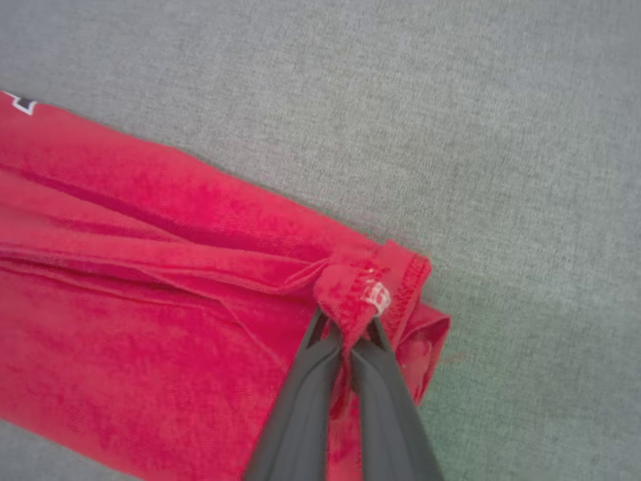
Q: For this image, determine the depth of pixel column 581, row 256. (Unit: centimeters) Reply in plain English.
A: In this image, the depth of pixel column 581, row 256 is roughly 13.7 centimeters.
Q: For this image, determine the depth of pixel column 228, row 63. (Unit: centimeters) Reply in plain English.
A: In this image, the depth of pixel column 228, row 63 is roughly 17.3 centimeters.
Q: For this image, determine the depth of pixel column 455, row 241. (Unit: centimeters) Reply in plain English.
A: In this image, the depth of pixel column 455, row 241 is roughly 14.3 centimeters.
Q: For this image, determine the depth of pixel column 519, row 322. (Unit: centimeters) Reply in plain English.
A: In this image, the depth of pixel column 519, row 322 is roughly 13.5 centimeters.
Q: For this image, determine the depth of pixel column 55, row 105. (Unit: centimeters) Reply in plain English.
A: In this image, the depth of pixel column 55, row 105 is roughly 18.0 centimeters.
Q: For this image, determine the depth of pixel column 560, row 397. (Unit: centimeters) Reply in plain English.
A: In this image, the depth of pixel column 560, row 397 is roughly 12.8 centimeters.
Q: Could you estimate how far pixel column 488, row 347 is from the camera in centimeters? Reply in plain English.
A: Pixel column 488, row 347 sits 13.5 centimeters from the camera.
